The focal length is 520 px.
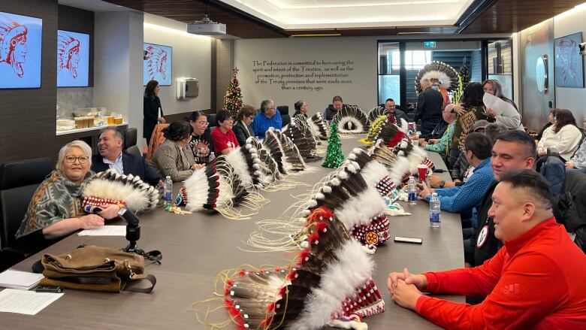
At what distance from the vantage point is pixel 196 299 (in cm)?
188

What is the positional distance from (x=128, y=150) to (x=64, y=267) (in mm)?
2632

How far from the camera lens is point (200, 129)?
5586 mm

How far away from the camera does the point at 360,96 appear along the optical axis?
12.8 m

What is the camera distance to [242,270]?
79.4 inches

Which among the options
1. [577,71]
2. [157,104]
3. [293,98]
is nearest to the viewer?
[577,71]

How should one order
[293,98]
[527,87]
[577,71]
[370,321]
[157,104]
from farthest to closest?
[293,98]
[527,87]
[157,104]
[577,71]
[370,321]

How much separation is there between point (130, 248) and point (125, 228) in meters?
0.52

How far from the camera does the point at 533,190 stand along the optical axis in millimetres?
1754

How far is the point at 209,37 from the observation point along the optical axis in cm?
1268

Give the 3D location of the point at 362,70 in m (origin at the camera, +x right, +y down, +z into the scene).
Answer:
(1.70, -2.31, 12.69)

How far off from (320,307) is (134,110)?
290 inches

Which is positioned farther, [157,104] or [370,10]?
[370,10]

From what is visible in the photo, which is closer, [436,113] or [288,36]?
[436,113]

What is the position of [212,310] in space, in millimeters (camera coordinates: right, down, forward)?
(-274, 500, 1782)

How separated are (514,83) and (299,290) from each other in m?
11.6

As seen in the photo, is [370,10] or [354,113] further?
[370,10]

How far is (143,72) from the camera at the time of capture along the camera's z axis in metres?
8.54

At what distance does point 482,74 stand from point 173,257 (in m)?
11.6

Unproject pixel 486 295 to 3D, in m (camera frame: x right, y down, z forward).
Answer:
(0.76, 0.51, 2.03)

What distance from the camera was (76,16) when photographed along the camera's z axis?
7.71m

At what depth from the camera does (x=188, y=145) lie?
5.20m

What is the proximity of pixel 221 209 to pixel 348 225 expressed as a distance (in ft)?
3.74
